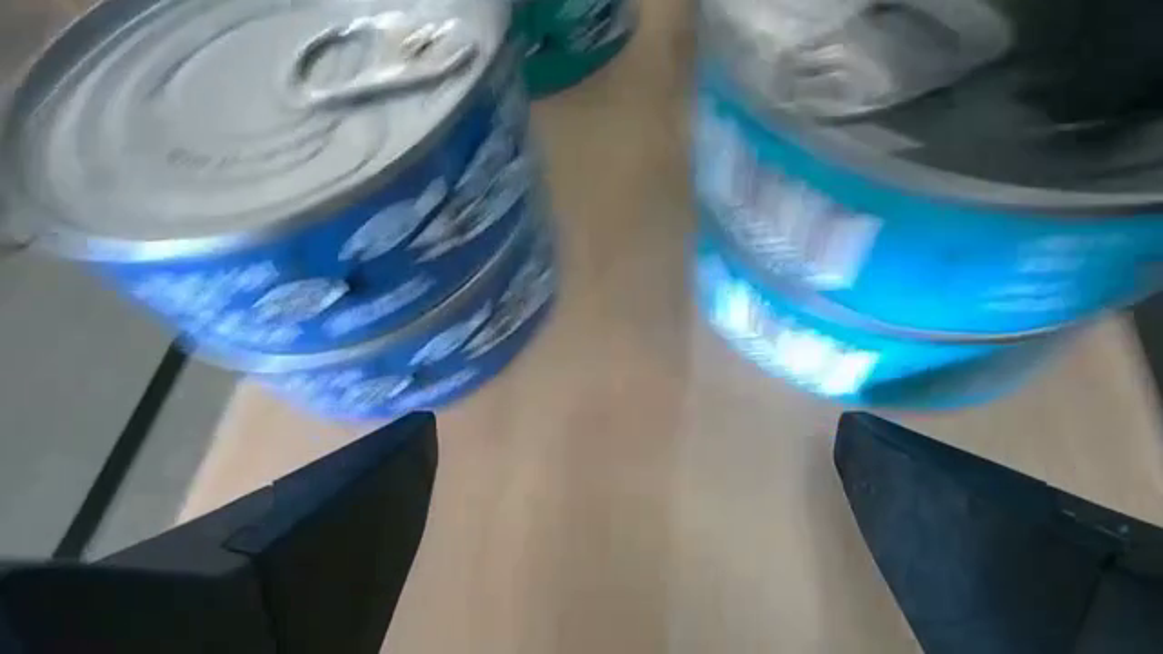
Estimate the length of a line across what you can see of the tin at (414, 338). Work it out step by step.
Actual size ~ 6.3 cm
Edges: (279, 393), (557, 282)
Size in pixels = sqrt((557 - 279)**2 + (393 - 282)**2) = 299 px
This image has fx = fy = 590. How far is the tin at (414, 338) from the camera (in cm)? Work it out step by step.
Distance = focal length * actual size / size in pixels = 590 * 6.3 / 299 = 12.4 cm
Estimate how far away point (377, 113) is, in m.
0.090
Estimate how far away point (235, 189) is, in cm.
8.4
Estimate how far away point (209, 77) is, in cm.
10.0
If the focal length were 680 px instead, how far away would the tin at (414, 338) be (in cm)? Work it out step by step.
Distance = focal length * actual size / size in pixels = 680 * 6.3 / 299 = 14.3 cm
